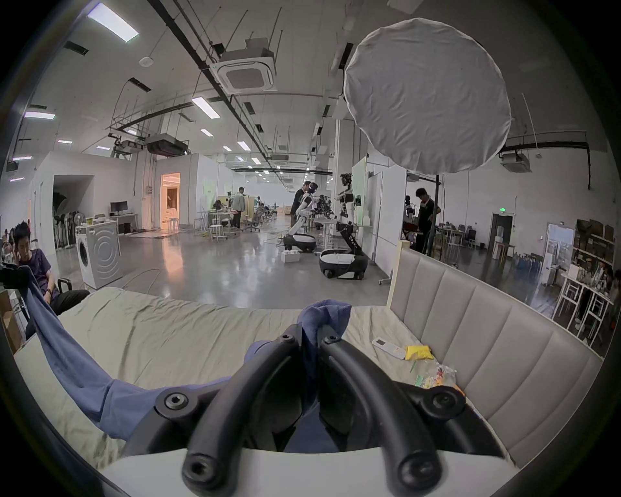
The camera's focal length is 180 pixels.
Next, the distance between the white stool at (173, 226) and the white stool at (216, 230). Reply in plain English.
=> The segment joining the white stool at (173, 226) and the white stool at (216, 230) has a length of 2195 mm.
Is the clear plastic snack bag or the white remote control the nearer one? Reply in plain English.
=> In this photo, of the clear plastic snack bag and the white remote control, the one closer to the camera is the clear plastic snack bag.
